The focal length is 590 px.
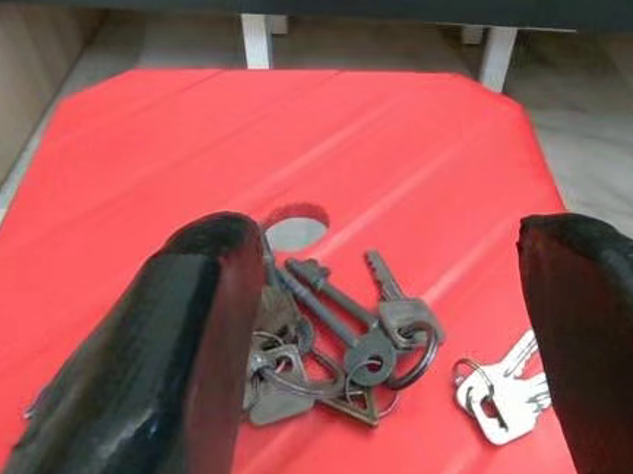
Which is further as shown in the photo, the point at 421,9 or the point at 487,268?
the point at 421,9

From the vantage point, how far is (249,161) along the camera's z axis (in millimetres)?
302

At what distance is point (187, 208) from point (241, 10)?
2.109 feet

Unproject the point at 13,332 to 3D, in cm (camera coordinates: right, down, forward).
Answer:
(-11.4, 3.6, 23.2)

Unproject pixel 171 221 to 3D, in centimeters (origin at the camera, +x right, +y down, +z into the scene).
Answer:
(-6.5, -0.7, 27.3)

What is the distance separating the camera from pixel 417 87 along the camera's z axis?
0.35m

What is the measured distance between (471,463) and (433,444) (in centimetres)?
1.3

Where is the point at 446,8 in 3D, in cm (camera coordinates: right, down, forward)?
(18.0, -31.7, 81.0)

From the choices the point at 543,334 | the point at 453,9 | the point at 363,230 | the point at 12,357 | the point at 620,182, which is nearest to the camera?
the point at 543,334

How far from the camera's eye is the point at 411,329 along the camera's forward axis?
0.22 metres

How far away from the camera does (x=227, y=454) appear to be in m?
0.08

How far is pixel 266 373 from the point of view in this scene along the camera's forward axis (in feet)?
0.67

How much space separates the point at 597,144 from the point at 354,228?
92.3cm

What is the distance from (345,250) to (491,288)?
6.4cm

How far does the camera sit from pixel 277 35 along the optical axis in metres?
1.14

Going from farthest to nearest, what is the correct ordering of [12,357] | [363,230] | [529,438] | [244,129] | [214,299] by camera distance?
1. [244,129]
2. [363,230]
3. [12,357]
4. [529,438]
5. [214,299]

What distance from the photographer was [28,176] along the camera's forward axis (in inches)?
11.80

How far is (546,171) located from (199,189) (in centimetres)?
17.5

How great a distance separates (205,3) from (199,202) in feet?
2.11

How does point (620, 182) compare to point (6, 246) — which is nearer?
point (6, 246)

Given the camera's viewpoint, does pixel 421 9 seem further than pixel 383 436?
Yes

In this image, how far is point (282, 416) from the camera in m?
0.20

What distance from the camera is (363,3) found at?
32.23 inches
